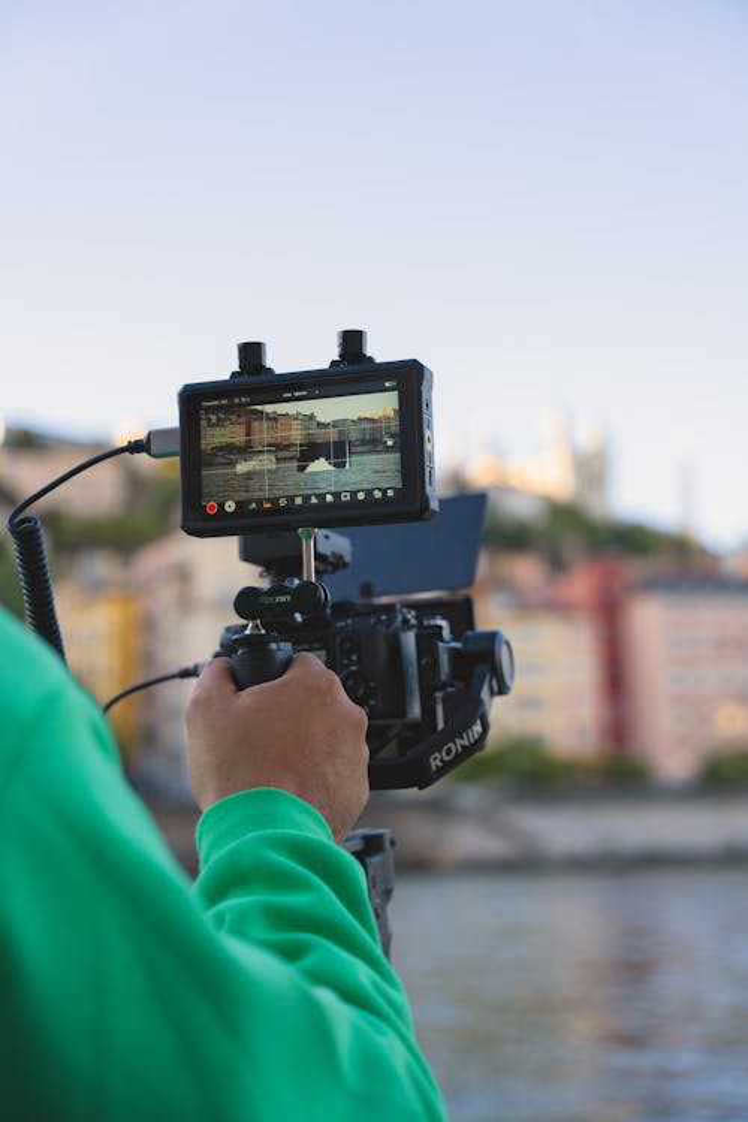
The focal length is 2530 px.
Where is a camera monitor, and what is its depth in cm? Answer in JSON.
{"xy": [308, 451], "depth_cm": 147.2}
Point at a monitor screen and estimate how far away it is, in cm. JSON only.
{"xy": [301, 451], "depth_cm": 147.0}
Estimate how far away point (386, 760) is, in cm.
154.3
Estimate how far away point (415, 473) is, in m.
1.422
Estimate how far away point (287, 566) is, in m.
1.630
